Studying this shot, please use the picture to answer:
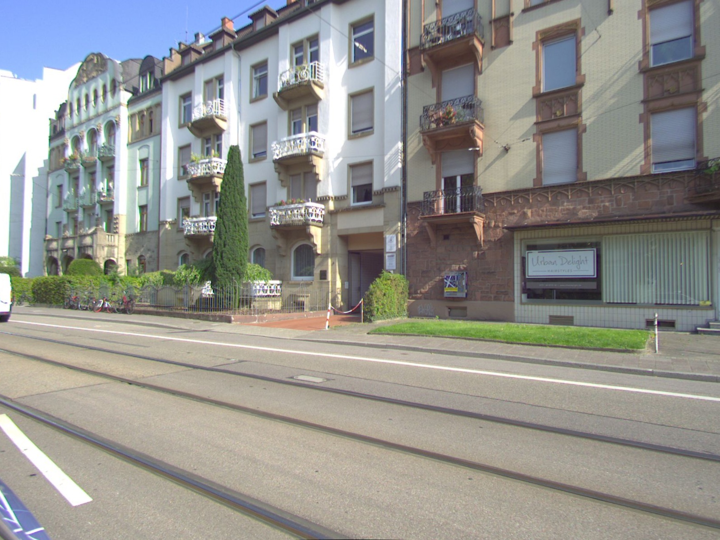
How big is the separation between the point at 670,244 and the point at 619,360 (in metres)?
7.00

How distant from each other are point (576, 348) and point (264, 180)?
19.6 metres

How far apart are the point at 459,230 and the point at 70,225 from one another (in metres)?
36.4

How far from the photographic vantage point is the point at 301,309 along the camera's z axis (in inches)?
924

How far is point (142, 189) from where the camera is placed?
3331 centimetres

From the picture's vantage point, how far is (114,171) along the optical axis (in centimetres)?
3503

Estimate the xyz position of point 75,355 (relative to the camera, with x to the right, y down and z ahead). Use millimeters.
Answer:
(-6173, 1806, 9683)

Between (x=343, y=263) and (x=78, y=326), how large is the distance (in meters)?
11.8

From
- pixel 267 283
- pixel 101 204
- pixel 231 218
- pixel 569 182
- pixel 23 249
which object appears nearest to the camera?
pixel 569 182

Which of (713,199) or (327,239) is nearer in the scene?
(713,199)

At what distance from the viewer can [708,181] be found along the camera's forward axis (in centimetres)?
1409

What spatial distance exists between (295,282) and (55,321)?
11255 mm

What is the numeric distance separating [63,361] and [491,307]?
14.3m

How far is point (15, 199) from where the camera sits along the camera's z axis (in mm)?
52803

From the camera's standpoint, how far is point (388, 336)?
13.7m

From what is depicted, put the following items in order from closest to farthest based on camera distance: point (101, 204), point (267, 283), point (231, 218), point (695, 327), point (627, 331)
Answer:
1. point (627, 331)
2. point (695, 327)
3. point (231, 218)
4. point (267, 283)
5. point (101, 204)

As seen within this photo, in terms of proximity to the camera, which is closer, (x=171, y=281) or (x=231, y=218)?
(x=231, y=218)

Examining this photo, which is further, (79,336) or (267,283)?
(267,283)

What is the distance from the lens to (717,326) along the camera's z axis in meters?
13.4

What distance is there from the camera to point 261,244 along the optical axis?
25713 mm

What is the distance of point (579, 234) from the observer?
16121 millimetres

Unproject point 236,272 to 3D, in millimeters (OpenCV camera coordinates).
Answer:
(-5244, 74, 19071)

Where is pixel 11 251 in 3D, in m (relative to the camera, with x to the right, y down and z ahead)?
(-41.06, -2.11, 52.40)
